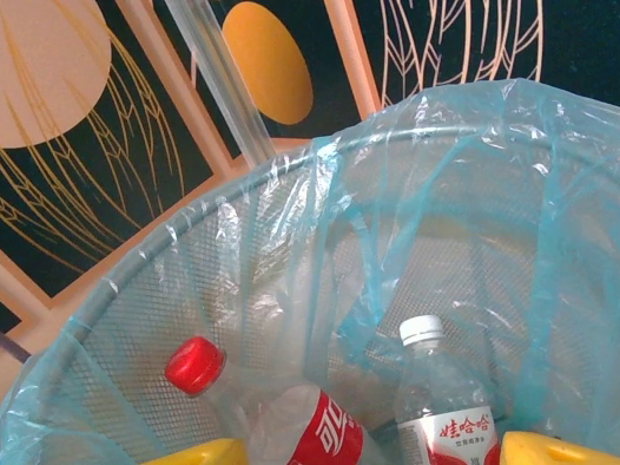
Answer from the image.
Sweeping the white-capped bottle near (450,431) closer to the red-labelled bottle near (309,449): fingers go on which side of the white-capped bottle near (450,431), left or right, in the camera view?
Answer: Right.
Say someone nudges the white-capped bottle near (450,431) straight toward the middle of the picture. Would it slide left or right?
Answer: Left.
